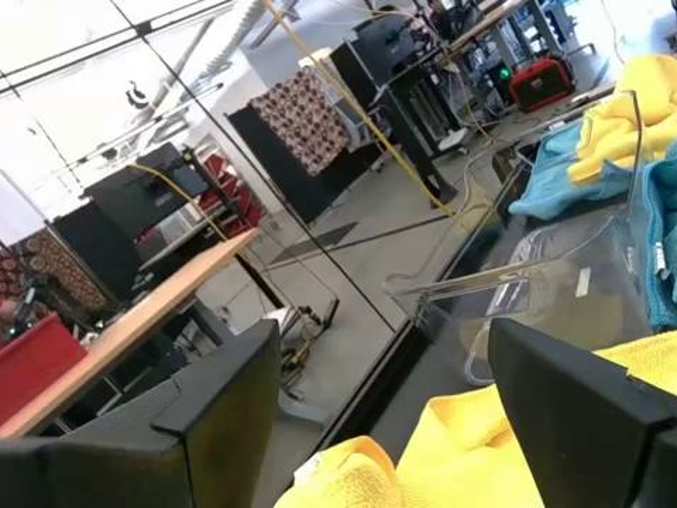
(1) Which sits further from the lens, pixel 295,378 or pixel 550,26?
Solution: pixel 550,26
(2) Which sits further from the lens, pixel 141,319 or pixel 467,401?
Solution: pixel 141,319
(3) Which sits further from the lens, pixel 48,288 or pixel 195,59?
Solution: pixel 195,59
(4) i need the depth for pixel 185,198
Report lengths in centimeters.
Solution: 245
(5) how far away is pixel 185,198 from pixel 467,401
Report lengths in centimeters.
Solution: 235
(6) How far apart are pixel 195,59 and pixel 550,26 in real space, point to point? Report lengths in centimeters.
Solution: 308
